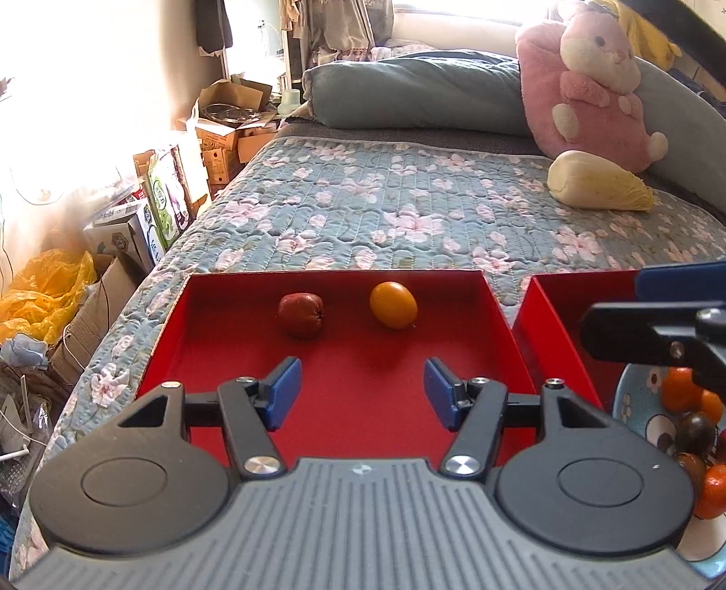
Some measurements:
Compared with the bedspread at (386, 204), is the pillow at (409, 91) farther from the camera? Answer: yes
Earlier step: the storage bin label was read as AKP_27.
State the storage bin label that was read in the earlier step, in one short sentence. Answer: The storage bin label was AKP_27.
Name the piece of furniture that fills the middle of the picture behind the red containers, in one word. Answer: bed
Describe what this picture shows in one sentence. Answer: A two-armed gripper reaches toward a red tray holding a dark red fruit and an orange one, with a bed covered in a floral quilt behind it and cluttered boxes and bags along the left wall.
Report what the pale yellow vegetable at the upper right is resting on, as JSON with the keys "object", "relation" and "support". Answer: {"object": "pale yellow vegetable", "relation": "on", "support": "floral bedspread"}
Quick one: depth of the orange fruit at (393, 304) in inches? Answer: 9.7 in
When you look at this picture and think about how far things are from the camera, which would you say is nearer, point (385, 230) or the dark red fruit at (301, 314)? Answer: the dark red fruit at (301, 314)
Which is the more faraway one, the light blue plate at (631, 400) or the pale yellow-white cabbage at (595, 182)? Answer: the pale yellow-white cabbage
